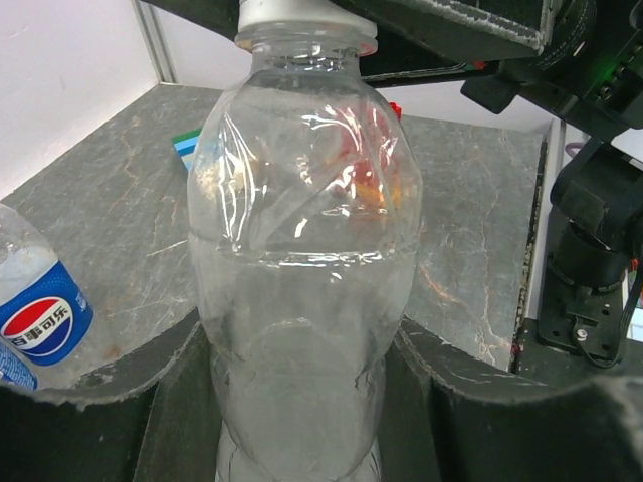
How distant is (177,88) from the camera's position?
2.718 ft

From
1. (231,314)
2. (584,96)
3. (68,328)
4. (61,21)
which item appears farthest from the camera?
(61,21)

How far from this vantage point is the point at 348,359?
0.089m

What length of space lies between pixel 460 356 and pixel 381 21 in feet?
0.235

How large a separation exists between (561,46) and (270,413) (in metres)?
0.204

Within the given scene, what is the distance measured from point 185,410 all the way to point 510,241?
1.582 feet

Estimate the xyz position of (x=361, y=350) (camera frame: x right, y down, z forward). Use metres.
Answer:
(0.008, 0.023, 0.090)

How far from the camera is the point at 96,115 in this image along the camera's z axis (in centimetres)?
76.0

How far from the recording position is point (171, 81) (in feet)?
2.901

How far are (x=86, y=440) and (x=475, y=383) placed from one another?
0.190ft

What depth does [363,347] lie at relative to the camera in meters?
0.090

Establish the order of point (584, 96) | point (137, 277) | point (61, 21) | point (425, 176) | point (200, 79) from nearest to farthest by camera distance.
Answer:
point (584, 96), point (137, 277), point (425, 176), point (61, 21), point (200, 79)

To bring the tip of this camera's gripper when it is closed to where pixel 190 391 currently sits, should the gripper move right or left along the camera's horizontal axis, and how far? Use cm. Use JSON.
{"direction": "left", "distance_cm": 1.8}

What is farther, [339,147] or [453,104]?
[453,104]

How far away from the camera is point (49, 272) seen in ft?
1.051

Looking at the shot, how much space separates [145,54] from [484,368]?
3.042ft

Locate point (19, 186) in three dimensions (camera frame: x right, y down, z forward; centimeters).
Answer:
(-46.0, -8.3, 64.1)

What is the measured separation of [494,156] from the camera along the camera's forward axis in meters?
0.613

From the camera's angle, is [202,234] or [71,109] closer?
[202,234]

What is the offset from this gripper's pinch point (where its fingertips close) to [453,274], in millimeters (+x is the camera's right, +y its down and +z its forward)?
(148, 17, 320)

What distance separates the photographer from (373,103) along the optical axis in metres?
0.096

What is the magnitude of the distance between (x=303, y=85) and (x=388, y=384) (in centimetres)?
7.0

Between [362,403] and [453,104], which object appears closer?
[362,403]

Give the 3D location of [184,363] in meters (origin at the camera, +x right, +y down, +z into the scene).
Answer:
(-0.027, 0.024, 0.084)

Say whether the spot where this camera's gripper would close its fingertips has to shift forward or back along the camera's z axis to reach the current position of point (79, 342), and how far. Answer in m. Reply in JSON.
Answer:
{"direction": "forward", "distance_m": 0.214}

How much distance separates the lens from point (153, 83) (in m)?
0.861

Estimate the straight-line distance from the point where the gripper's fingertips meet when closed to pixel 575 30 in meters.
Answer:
0.171
